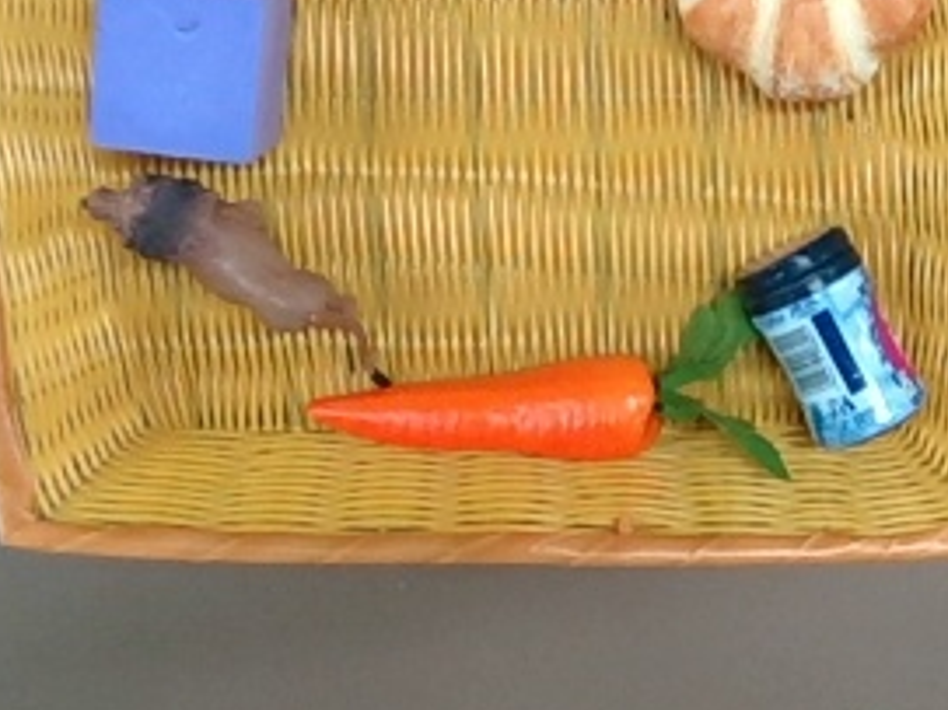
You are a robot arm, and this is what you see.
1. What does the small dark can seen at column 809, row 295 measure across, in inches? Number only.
1.6
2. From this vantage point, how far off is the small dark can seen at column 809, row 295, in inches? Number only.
20.2
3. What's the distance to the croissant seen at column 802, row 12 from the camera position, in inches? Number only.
19.4
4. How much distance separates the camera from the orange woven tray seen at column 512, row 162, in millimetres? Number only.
554
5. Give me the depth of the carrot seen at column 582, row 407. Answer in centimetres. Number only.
53.3
